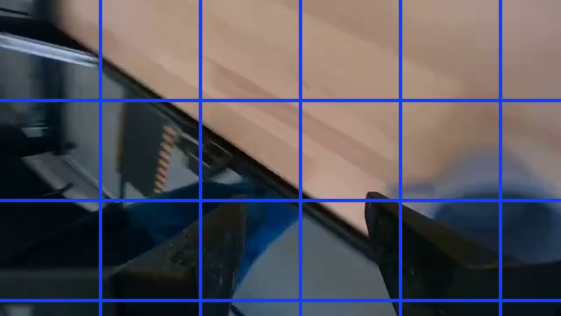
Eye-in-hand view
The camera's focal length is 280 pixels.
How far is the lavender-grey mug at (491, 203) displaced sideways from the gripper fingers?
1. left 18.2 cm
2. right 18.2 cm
2. right 18.2 cm

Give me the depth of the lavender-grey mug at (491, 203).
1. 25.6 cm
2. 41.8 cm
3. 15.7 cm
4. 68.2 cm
1. 25.6 cm

